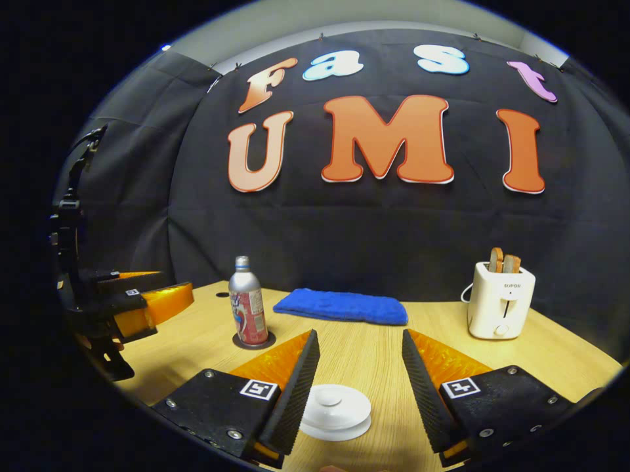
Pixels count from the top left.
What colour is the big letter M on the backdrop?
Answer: The big letter M is orange.
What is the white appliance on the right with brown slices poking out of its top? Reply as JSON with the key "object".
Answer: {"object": "toaster"}
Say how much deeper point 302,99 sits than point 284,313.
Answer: 3.5in.
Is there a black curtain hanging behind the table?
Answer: Yes, there is.
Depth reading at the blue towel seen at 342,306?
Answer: 21.6in.
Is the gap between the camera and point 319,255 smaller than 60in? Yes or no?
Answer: Yes.
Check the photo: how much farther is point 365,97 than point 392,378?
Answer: 11.9in.
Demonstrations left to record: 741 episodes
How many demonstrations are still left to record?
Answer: There are 741 episodes left to record.
